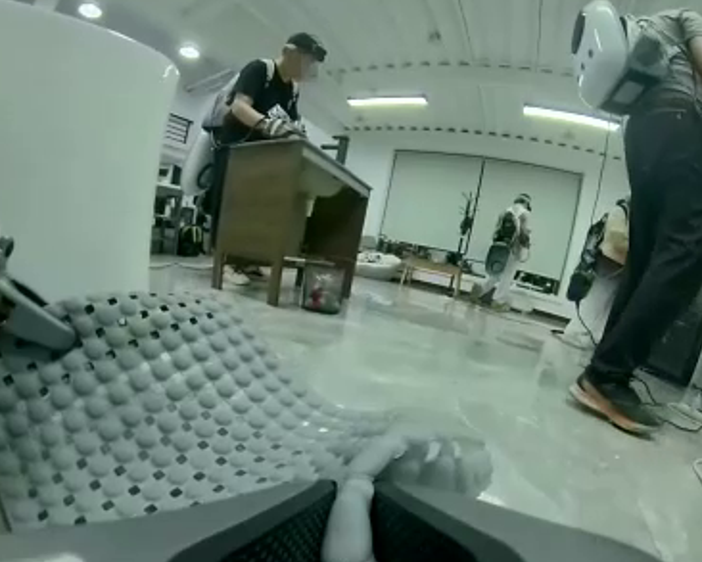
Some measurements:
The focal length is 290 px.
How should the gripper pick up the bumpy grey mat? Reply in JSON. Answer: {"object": "bumpy grey mat", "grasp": "pinch one edge", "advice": "Lift slowly, since it is flexible and may fold or sag."}
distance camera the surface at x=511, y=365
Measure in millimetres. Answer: 889
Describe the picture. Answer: A low camera view shows a bumpy grey mat held near a gripper, with people wearing backpack-like gear around a bright room with a wooden desk and a shiny floor.
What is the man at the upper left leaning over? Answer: He is leaning over a wooden desk.
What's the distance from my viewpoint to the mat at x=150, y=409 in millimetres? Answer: 238
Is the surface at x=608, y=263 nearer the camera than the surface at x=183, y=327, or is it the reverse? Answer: surface at x=183, y=327
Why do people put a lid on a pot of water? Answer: A lid traps heat, so the water boils faster.
